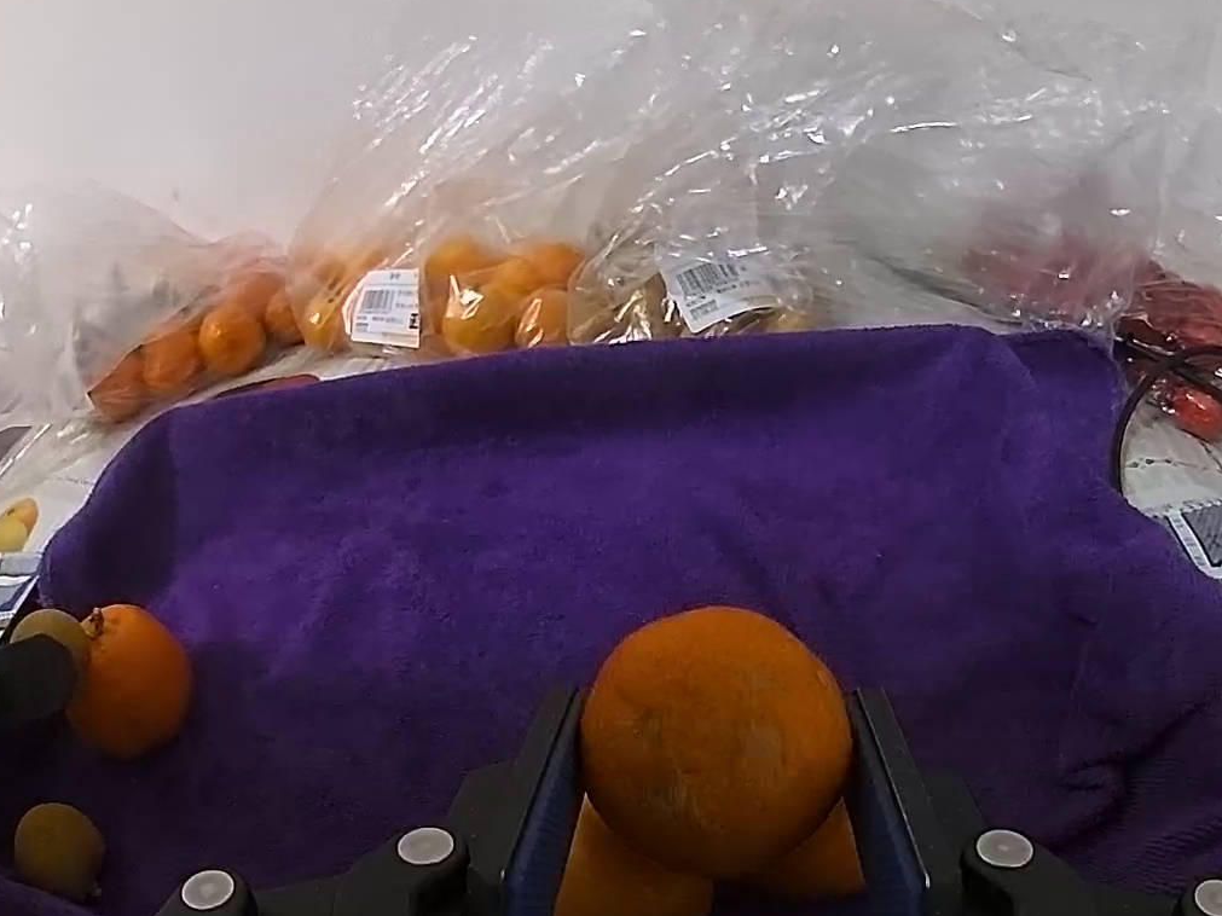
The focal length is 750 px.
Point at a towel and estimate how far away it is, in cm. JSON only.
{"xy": [375, 563], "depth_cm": 21.3}
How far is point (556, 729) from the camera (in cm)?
10.3
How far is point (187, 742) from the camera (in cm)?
16.1
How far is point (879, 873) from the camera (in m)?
0.086
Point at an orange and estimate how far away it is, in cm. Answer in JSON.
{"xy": [711, 722], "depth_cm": 9.8}
